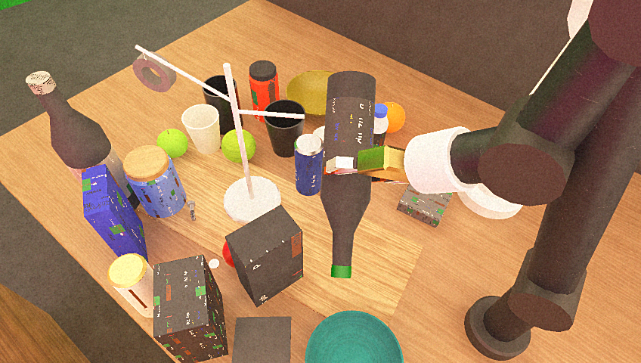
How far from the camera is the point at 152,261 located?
0.70 metres

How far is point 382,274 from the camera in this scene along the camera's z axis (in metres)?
0.70

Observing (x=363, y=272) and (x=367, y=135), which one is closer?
(x=367, y=135)

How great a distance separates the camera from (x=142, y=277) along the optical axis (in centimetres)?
54.9

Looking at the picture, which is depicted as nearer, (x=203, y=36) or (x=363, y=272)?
(x=363, y=272)

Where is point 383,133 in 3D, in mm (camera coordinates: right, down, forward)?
(132, -100, 816)

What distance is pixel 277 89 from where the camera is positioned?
33.93 inches

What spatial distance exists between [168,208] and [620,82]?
686 mm

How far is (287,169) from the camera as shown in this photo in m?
0.84

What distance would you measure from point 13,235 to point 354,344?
1462 millimetres

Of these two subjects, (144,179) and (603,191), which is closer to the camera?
(603,191)

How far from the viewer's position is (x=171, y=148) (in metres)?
0.81

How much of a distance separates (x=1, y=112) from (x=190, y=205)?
169.5cm

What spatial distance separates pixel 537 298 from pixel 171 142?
694 millimetres

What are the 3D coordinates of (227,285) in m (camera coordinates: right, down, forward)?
(-0.161, 0.181, 0.680)

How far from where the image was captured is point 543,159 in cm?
32.0

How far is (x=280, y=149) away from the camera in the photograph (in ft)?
2.74
